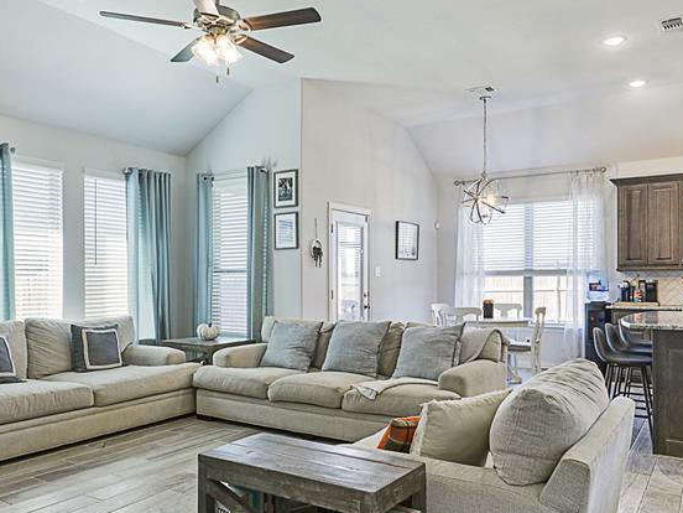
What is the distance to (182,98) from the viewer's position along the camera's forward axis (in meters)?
6.52

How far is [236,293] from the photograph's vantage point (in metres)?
6.91

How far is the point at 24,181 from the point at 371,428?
13.2 feet

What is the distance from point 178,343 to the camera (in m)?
6.32

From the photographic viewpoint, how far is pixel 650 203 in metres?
7.53

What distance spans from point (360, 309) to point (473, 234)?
2.55 m

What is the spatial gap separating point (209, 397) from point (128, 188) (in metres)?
2.65

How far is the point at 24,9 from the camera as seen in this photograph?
476 centimetres

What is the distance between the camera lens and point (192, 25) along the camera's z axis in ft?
11.1

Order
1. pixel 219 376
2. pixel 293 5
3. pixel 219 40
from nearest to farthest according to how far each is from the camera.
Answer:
pixel 219 40 < pixel 293 5 < pixel 219 376

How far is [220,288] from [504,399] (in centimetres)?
510

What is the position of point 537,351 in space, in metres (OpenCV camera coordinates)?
(2.05, 0.99, 6.36)

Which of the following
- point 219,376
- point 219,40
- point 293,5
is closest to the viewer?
point 219,40

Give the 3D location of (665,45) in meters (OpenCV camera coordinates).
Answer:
(2.78, -1.81, 5.31)

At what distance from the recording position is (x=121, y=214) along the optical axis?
6753mm

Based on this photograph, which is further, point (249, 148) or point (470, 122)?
point (470, 122)

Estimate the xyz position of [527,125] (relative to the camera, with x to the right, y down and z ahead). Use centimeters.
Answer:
(238, -166, 786)

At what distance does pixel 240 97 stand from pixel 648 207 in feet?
16.7

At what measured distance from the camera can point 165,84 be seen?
6212 millimetres

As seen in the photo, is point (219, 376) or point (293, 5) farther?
point (219, 376)

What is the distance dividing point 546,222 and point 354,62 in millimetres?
4056

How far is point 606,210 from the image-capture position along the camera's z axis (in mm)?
8132

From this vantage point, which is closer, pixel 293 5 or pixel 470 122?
pixel 293 5
